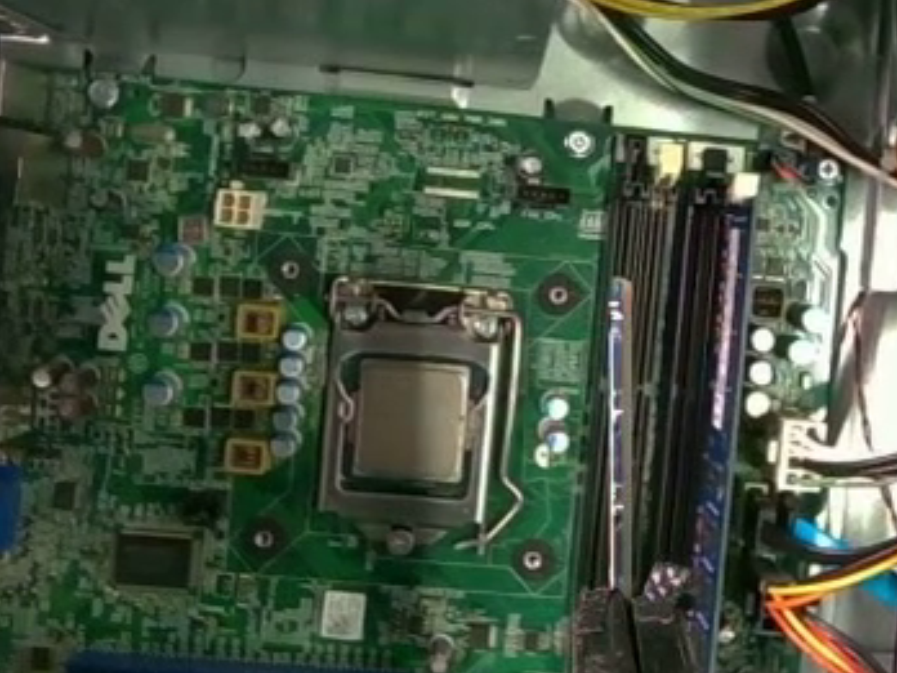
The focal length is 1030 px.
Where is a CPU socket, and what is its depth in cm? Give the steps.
Pixel: (424, 359)
Edges: (414, 532), (427, 287)
Size in pixels = √((427 − 414)² + (532 − 287)²) = 245 px
Physical size ≈ 6.8 cm
Distance = focal length × physical size / size in pixels = 1030 × 6.8 / 245 = 28.6 cm
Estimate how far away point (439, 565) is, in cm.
28.8
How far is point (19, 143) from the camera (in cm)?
25.6
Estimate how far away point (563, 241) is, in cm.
29.1
